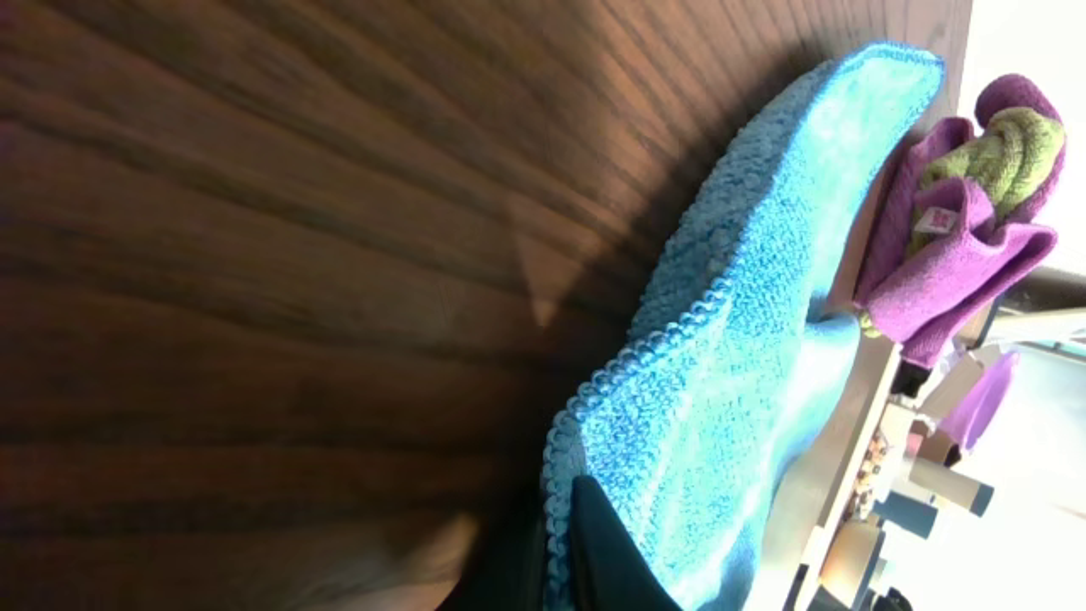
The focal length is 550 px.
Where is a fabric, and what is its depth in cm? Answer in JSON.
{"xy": [922, 294], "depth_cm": 32.0}
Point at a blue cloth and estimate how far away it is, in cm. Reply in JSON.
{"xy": [771, 213], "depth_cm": 12.8}
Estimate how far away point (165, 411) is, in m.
0.05
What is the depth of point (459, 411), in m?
0.09
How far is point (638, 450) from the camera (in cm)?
11.1
